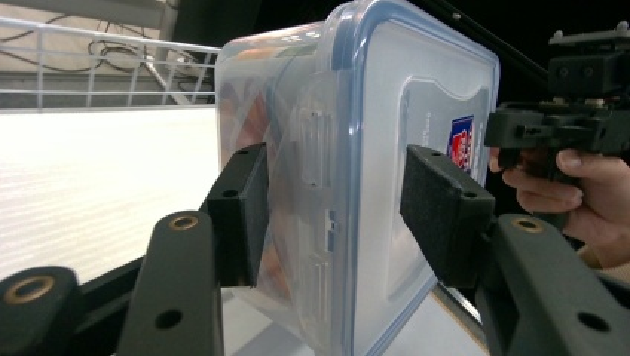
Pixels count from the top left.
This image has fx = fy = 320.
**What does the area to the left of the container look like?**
There is a pale, whitish surface with a white wire grid along its far edge.

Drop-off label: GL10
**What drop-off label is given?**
The drop-off label is GL10.

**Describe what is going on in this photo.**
A clear plastic container with a blue-edged lid is tipped on its side between the two dark jaws of a gripper. On the right, a hand is holding another black device. A white wire rack or basket edge is visible on the left, next to a pale surface.

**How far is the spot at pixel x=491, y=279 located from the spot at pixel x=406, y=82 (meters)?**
around 0.097 m

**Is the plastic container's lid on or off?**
It is on.

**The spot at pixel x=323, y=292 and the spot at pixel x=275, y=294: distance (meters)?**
around 0.040 m

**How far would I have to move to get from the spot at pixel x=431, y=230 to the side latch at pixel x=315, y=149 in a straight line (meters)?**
around 0.048 m

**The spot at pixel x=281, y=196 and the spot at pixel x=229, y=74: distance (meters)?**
around 0.069 m

